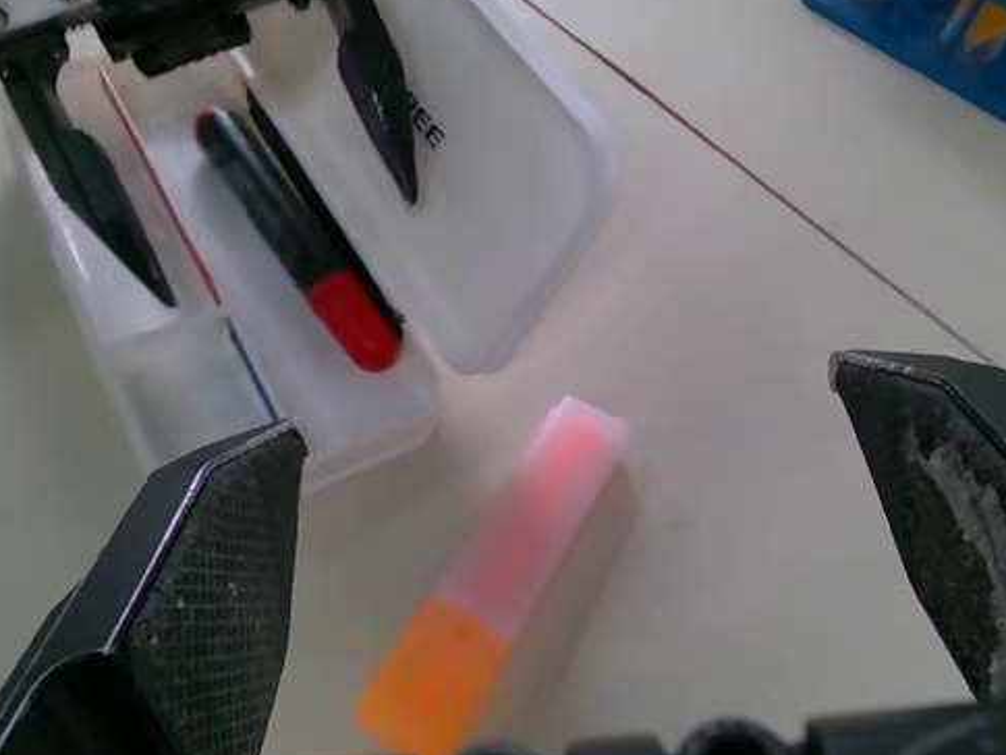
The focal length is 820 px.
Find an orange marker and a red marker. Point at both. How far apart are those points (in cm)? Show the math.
Orange marker: at (432, 693), depth ≈ 21.1 cm
Red marker: at (339, 299), depth ≈ 26.5 cm
Gap in the image plane ≈ 11.3 cm
Depth gap = 26.5 - 21.1 = 5.4 cm
Distance = sqrt(gap in the image plane^2 + depth gap^2) = sqrt(11.3^2 + 5.4^2) = 12.5 cm
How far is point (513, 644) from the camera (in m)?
0.223
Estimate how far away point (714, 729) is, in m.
0.053
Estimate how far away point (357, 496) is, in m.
0.240
